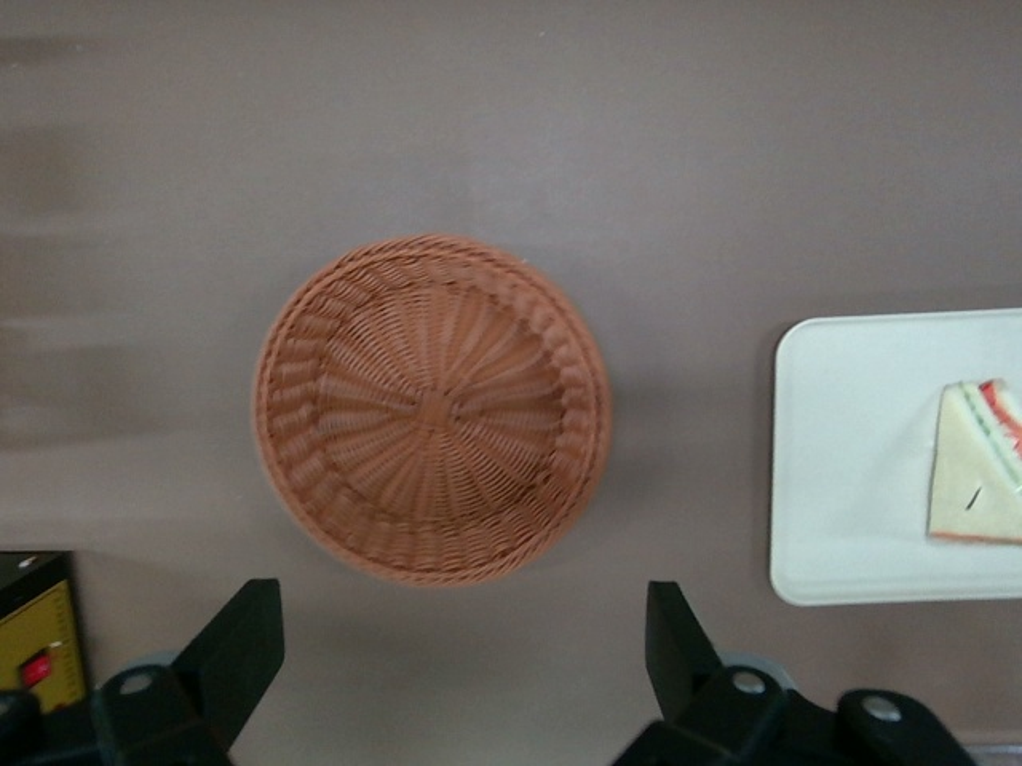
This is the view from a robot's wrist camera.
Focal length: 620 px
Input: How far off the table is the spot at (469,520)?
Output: It's 0.015 metres up.
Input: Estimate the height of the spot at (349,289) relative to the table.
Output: It's 0.039 metres up.
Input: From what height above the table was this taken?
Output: It's 0.547 metres up.
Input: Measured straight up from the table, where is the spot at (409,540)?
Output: Its height is 0.028 metres.
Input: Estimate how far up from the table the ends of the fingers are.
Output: The tips are 0.395 metres up.
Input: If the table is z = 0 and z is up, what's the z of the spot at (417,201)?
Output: Its height is 0.000 metres.
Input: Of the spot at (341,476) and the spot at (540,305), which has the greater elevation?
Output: The spot at (540,305) is higher.
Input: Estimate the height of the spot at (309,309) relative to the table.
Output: Its height is 0.051 metres.
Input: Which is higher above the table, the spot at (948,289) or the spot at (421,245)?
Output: It's the spot at (421,245).
